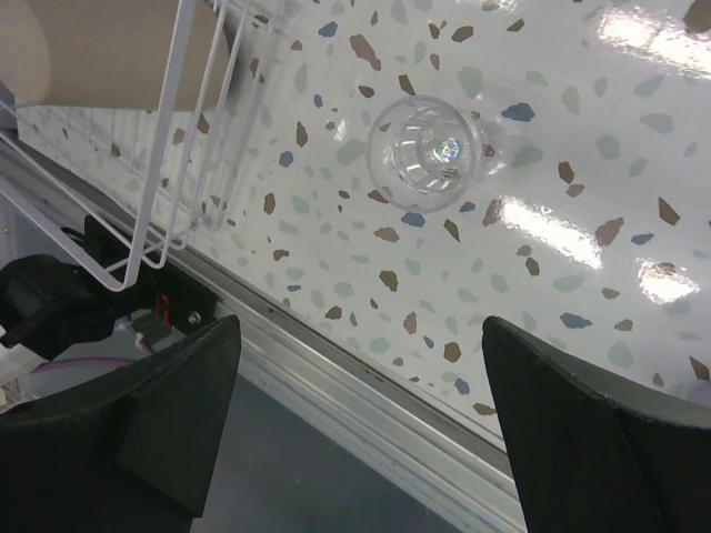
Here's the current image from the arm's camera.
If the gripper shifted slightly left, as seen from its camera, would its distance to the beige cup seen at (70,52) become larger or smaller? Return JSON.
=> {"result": "smaller"}
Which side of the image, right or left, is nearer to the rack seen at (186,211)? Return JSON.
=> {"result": "left"}
